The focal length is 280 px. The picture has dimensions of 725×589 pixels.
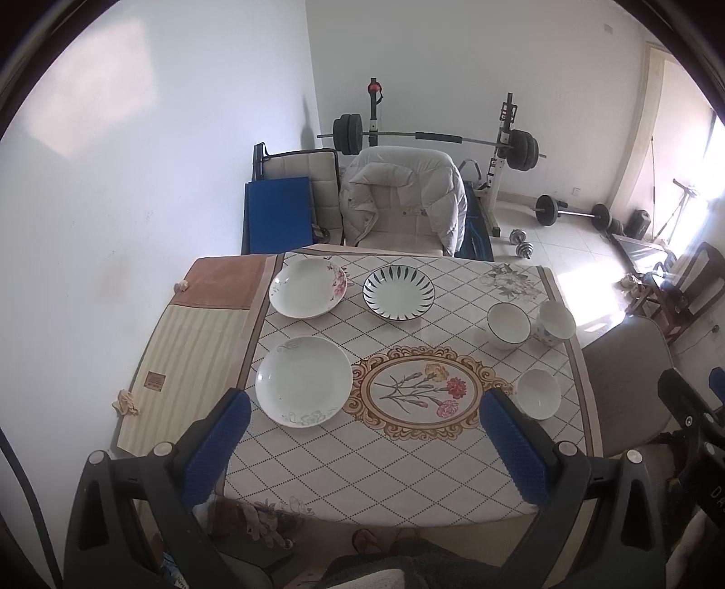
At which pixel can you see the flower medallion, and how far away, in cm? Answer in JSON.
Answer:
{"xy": [422, 390], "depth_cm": 56.0}

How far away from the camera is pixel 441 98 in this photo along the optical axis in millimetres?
1673

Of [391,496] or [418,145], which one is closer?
[391,496]

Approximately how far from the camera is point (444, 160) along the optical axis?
3.447 feet

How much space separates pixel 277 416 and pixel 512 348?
0.538m

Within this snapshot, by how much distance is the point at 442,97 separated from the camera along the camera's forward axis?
1.667 m

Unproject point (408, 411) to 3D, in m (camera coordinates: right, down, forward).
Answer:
(0.090, 0.208, 0.534)

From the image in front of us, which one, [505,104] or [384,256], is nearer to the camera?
[384,256]

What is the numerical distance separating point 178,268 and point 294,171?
28.78 inches

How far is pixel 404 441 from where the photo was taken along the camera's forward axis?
0.496 meters

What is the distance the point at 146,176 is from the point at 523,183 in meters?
2.811

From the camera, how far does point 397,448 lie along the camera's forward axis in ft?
1.604

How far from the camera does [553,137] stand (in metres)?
1.697

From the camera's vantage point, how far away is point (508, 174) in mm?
2124

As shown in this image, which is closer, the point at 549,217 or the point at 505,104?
the point at 505,104

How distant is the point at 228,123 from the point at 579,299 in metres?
2.353

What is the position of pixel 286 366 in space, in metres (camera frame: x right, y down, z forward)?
(-0.170, 0.126, 0.583)

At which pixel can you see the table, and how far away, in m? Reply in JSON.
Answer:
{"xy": [399, 480], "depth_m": 0.449}

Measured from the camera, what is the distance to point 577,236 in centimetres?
201.2
